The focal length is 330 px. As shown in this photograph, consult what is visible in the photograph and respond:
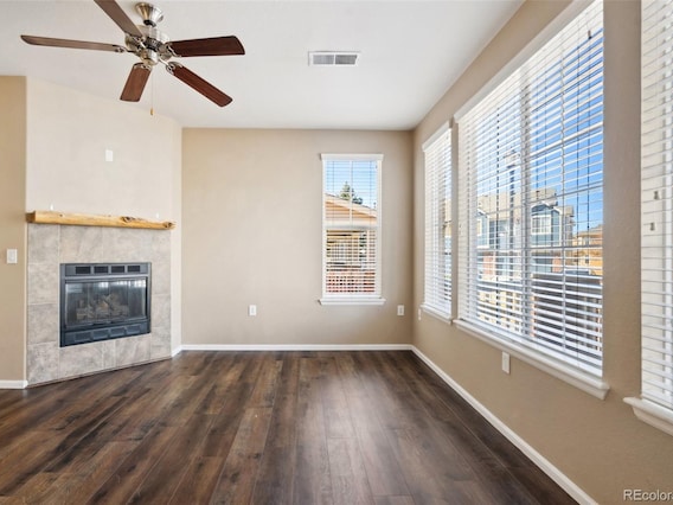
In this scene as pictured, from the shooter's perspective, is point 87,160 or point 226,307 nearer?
point 87,160

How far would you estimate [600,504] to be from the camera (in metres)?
1.60

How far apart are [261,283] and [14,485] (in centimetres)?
279

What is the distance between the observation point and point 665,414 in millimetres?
1293

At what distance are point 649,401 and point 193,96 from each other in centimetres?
401

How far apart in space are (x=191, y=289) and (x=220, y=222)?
95cm

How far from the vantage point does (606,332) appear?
1585 millimetres

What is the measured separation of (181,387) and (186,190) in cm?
240

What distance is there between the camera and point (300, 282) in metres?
4.28

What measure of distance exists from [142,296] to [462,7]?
3991mm

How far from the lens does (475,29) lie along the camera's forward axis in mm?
2395

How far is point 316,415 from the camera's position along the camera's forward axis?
254 cm

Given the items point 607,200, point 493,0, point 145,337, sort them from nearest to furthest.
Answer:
point 607,200, point 493,0, point 145,337

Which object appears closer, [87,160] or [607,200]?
[607,200]

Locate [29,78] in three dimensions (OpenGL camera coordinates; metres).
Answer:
(-2.87, 1.62, -2.93)

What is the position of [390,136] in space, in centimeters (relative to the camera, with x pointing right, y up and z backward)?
(69, 151, -436)

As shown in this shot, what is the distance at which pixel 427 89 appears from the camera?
128 inches

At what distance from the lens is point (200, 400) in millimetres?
2766

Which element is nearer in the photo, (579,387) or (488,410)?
(579,387)

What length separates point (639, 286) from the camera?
144cm

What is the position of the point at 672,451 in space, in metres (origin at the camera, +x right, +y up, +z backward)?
(1.25, -0.74, -1.29)

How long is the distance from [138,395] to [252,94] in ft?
9.93

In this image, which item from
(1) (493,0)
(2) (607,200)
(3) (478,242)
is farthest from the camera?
(3) (478,242)
